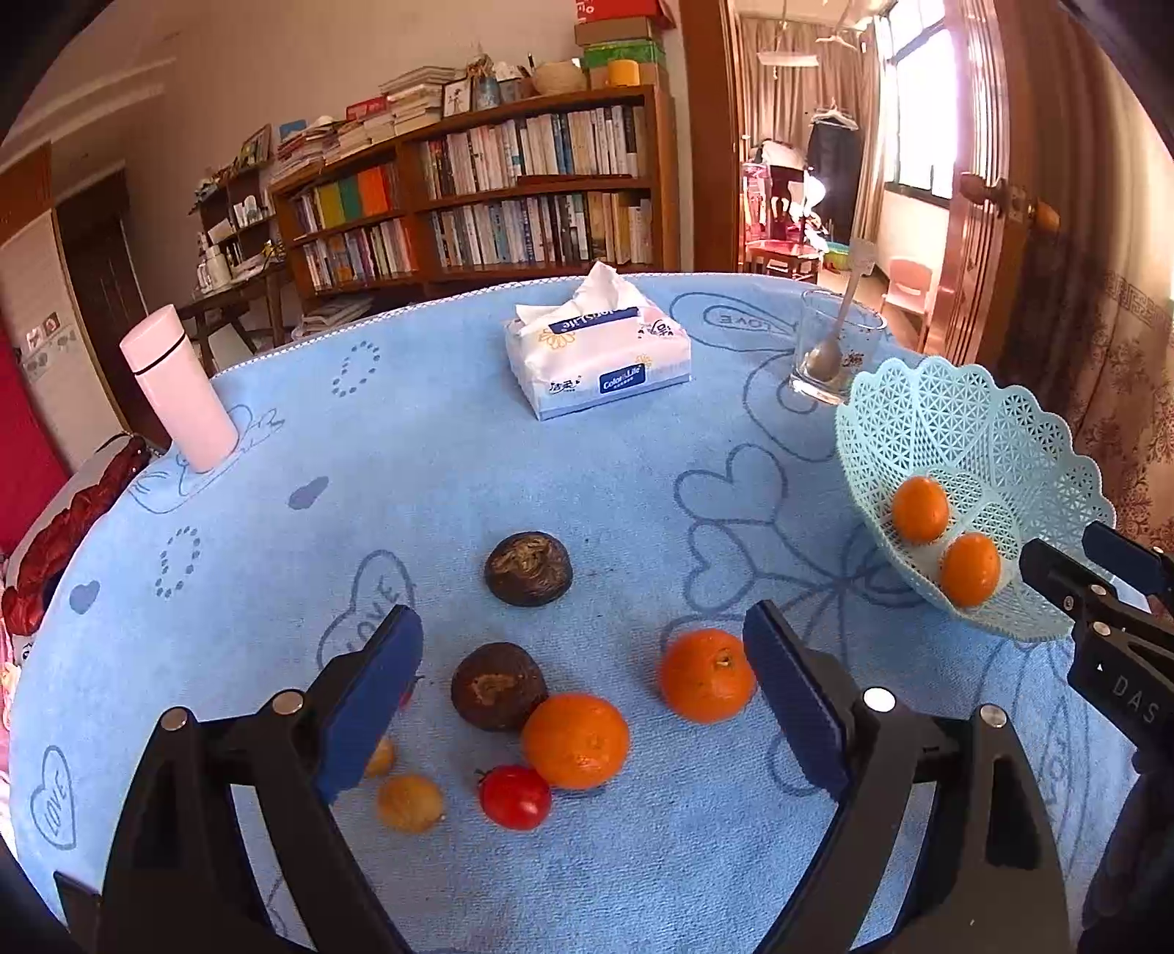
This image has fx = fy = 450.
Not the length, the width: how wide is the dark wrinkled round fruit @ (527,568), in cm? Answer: approx. 4.2 centimetres
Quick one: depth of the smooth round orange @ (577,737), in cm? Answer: approx. 14.1 centimetres
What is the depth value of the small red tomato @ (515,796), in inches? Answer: approx. 5.2 inches
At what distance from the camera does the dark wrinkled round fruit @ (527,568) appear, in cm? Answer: approx. 20.8 centimetres
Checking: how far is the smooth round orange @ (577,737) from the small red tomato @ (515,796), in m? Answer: approx. 0.033 metres
